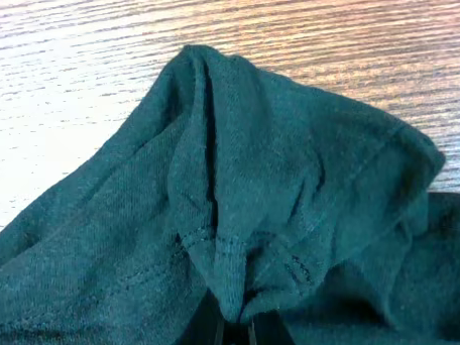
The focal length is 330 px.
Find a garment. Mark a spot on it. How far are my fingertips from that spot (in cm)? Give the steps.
Where the fingertips would meet: pixel (236, 297), depth ≈ 9.5 cm
Garment: pixel (249, 196), depth ≈ 9.2 cm
Forward = object depth - fingertip depth = 9.2 - 9.5 = -0.3 cm
Right of the fingertips ≈ 0.4 cm
Down from the fingertips ≈ -3.0 cm
Total distance = sqrt(forward^2 + right^2 + down^2) = sqrt((-0.3)^2 + 0.4^2 + (-3.0)^2) = 3.0 cm
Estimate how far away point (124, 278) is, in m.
0.10
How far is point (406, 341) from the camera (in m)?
0.10
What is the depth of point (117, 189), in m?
0.09
